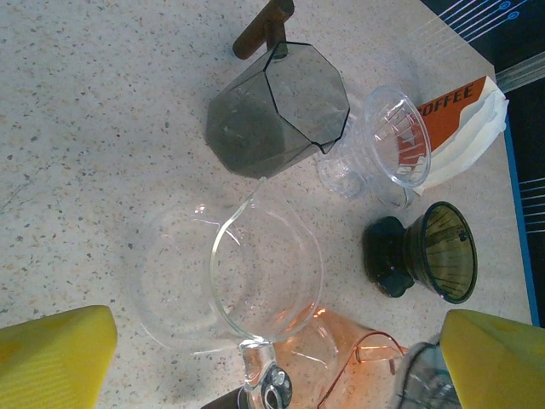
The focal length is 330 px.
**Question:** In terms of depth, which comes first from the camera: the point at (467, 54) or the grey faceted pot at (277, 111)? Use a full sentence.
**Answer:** Between the point at (467, 54) and the grey faceted pot at (277, 111), the one closer to the camera is the grey faceted pot at (277, 111).

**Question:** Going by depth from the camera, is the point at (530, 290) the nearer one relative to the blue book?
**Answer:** I don't see the blue book anywhere in the frame.

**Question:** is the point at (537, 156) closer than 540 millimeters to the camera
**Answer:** No.

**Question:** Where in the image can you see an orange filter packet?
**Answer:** (447, 107)

